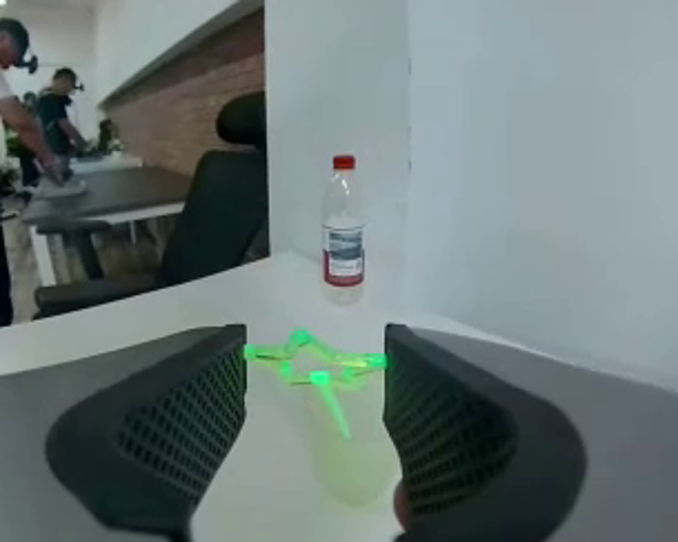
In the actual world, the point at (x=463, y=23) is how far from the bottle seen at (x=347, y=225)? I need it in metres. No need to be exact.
0.40
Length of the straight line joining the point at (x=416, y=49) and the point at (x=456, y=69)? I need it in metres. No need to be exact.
0.12
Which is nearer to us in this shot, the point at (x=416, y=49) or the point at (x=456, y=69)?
point at (x=416, y=49)
